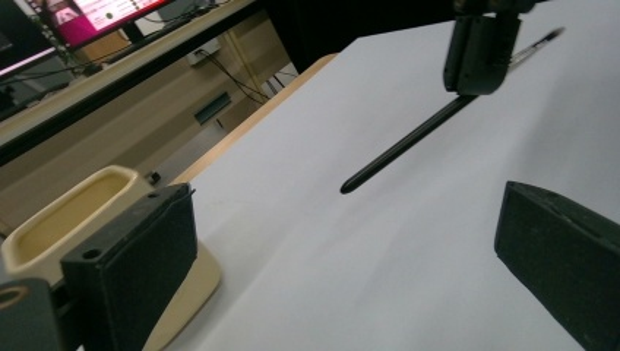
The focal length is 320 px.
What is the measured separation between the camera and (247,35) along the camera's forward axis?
1.648m

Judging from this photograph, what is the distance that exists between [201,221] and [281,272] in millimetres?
142

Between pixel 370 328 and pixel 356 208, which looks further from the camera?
pixel 356 208

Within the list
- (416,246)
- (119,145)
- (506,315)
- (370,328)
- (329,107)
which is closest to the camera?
(506,315)

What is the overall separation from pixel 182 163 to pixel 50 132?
50.55 inches

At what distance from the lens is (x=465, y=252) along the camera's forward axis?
0.195m

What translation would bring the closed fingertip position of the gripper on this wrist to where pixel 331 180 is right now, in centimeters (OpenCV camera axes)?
(1.0, -0.2, 19.4)

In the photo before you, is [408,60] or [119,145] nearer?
[408,60]

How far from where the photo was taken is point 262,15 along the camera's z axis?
1687 millimetres

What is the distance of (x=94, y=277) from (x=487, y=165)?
25.6cm

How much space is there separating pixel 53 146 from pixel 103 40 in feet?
2.742

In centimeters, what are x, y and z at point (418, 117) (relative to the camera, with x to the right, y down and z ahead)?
(11.2, -6.0, 33.0)

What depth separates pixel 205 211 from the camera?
35.6cm

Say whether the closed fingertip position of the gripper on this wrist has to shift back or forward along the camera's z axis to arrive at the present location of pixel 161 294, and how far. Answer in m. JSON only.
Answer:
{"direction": "back", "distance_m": 0.039}

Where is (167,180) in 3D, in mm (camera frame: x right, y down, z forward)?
(-916, 34, 2023)

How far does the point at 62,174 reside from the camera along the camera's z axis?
1.176 meters

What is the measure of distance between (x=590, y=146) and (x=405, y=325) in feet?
0.584

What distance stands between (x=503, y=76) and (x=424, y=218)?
0.104 m

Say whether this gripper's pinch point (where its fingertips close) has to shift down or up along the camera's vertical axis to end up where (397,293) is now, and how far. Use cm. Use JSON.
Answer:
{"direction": "down", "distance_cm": 6.4}

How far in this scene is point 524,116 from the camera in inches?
10.53

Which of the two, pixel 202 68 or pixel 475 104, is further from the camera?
pixel 202 68

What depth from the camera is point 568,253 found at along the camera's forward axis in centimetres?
6.7

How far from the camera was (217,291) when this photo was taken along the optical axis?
0.829 ft

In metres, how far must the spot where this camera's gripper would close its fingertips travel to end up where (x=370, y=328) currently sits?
0.108

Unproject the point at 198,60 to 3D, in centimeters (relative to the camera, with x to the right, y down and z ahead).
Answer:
(-51.5, -52.5, 144.6)

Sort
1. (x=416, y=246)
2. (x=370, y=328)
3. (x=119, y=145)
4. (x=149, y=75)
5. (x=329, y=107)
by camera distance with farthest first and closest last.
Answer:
(x=119, y=145)
(x=149, y=75)
(x=329, y=107)
(x=416, y=246)
(x=370, y=328)

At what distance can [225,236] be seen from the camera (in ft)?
1.003
